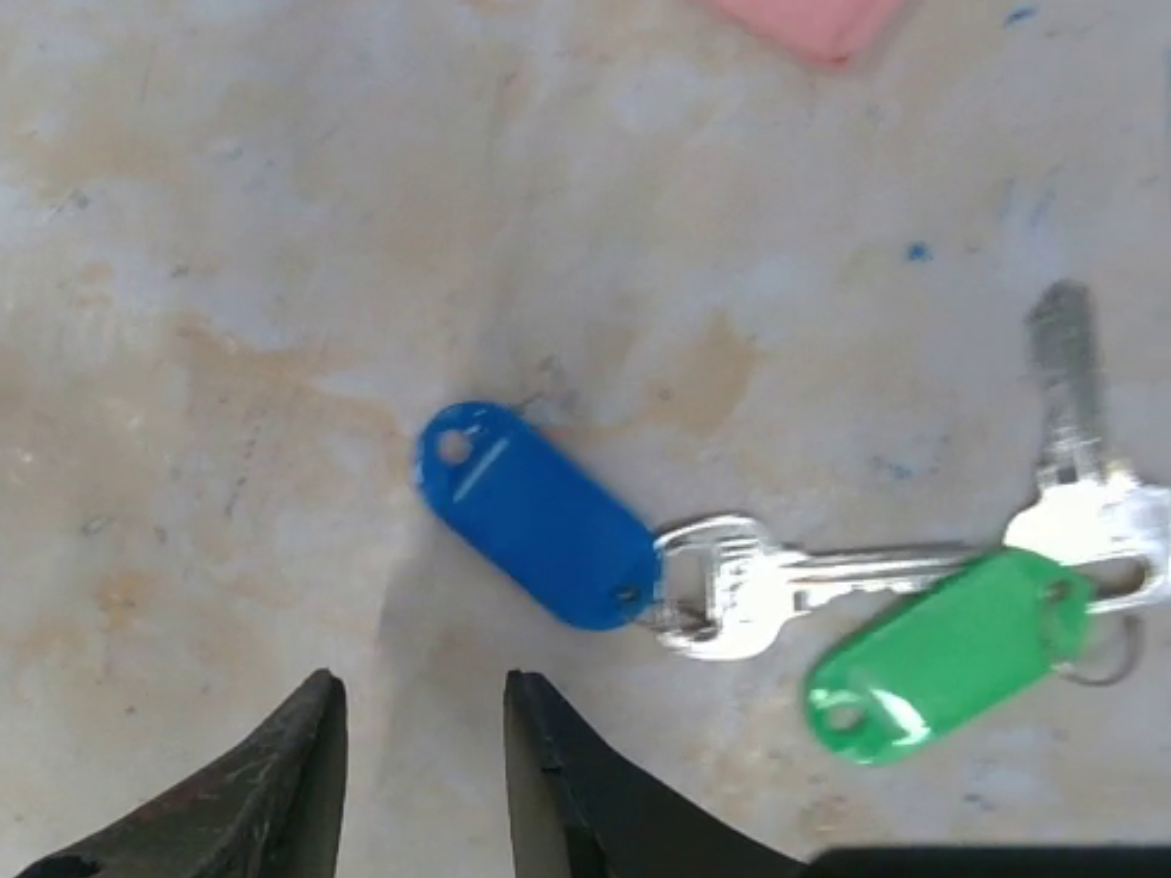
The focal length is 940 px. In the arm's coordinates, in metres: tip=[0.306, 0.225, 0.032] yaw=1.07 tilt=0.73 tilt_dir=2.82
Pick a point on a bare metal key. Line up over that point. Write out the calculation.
Bare metal key: at (764, 585)
Spot straight below the gripper: (449, 657)
Error right in the image ~ 0.054 m
Error up in the image ~ 0.016 m
Image right, in the arm's axes = (cos(yaw), sin(yaw)) = (cos(1.07), sin(1.07)) = (0.480, 0.877)
Image up, in the arm's axes = (-sin(yaw), cos(yaw)) = (-0.877, 0.480)
Move = error right * image right + error up * image up = 0.054 * (0.480, 0.877) + 0.016 * (-0.877, 0.480) = (0.012, 0.055) m
Target = tip + move = (0.306, 0.225) + (0.012, 0.055) = (0.318, 0.280) m
Distance to move = sqrt(0.012**2 + 0.055**2) = 0.056 m
Lined up to begin with (within 0.02 m)? 0.056 >= 0.02, so no
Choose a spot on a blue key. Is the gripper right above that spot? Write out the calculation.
Blue key: at (492, 478)
Spot straight below the gripper: (449, 657)
Error right in the image ~ 0.007 m
Error up in the image ~ 0.032 m
Image right, in the arm's axes = (cos(yaw), sin(yaw)) = (cos(1.07), sin(1.07)) = (0.480, 0.877)
Image up, in the arm's axes = (-sin(yaw), cos(yaw)) = (-0.877, 0.480)
Move = error right * image right + error up * image up = 0.007 * (0.480, 0.877) + 0.032 * (-0.877, 0.480) = (-0.025, 0.021) m
Target = tip + move = (0.306, 0.225) + (-0.025, 0.021) = (0.281, 0.246) m
Distance to move = sqrt((-0.025)**2 + 0.021**2) = 0.033 m
Lined up (within 0.02 m)? 0.033 >= 0.02, so no
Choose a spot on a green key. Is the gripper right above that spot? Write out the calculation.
Green key: at (986, 633)
Spot straight below the gripper: (449, 657)
Error right in the image ~ 0.089 m
Error up in the image ~ 0.010 m
Image right, in the arm's axes = (cos(yaw), sin(yaw)) = (cos(1.07), sin(1.07)) = (0.480, 0.877)
Image up, in the arm's axes = (-sin(yaw), cos(yaw)) = (-0.877, 0.480)
Move = error right * image right + error up * image up = 0.089 * (0.480, 0.877) + 0.010 * (-0.877, 0.480) = (0.034, 0.083) m
Target = tip + move = (0.306, 0.225) + (0.034, 0.083) = (0.340, 0.308) m
Distance to move = sqrt(0.034**2 + 0.083**2) = 0.090 m
Lined up (within 0.02 m)? 0.090 >= 0.02, so no
